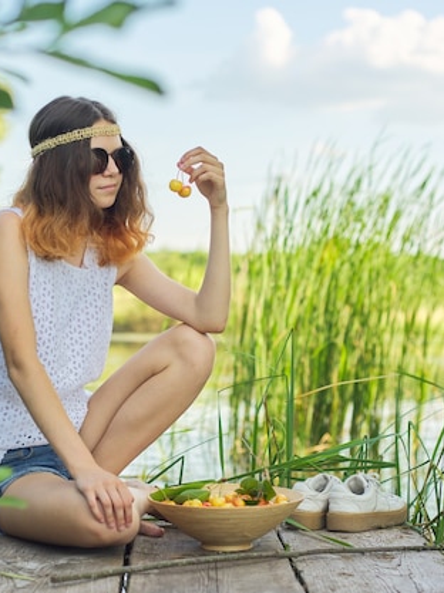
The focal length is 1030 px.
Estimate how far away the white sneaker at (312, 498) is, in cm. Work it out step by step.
Edge pixels: (317, 474), (317, 530)
True size parallel to the image plane ≈ 12.7 cm
Size in the image = 530 - 474 = 56 px
Depth = focal length * true size / size in the image = 1030 * 12.7 / 56 = 233.6 cm
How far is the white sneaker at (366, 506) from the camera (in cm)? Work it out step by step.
Edge pixels: (327, 503), (406, 503)
True size parallel to the image plane ≈ 17.7 cm
Size in the image = 406 - 327 = 79 px
Depth = focal length * true size / size in the image = 1030 * 17.7 / 79 = 230.8 cm
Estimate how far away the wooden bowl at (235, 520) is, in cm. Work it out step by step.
Edge pixels: (149, 502), (301, 502)
True size parallel to the image plane ≈ 29.9 cm
Size in the image = 301 - 149 = 152 px
Depth = focal length * true size / size in the image = 1030 * 29.9 / 152 = 202.6 cm
